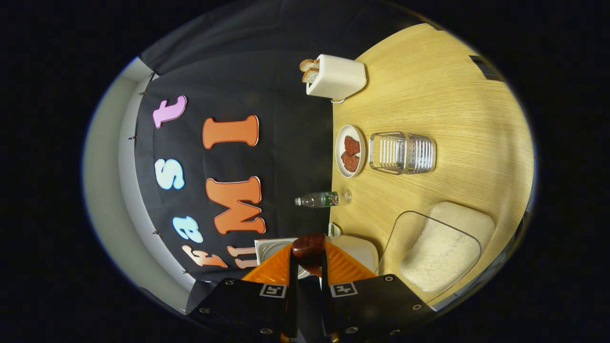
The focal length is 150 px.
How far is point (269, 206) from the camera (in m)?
0.767
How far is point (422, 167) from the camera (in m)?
0.207
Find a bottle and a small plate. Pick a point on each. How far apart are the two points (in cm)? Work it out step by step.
Bottle: pixel (322, 199), depth ≈ 54.2 cm
Small plate: pixel (348, 130), depth ≈ 49.9 cm
Difference across the image ≈ 29.0 cm
Depth difference = 54.2 − 49.9 = 4.3 cm
Straight-line distance = √(difference across the image² + depth difference²) = √(29.0² + 4.3²) = 29.3 cm
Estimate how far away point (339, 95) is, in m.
0.436
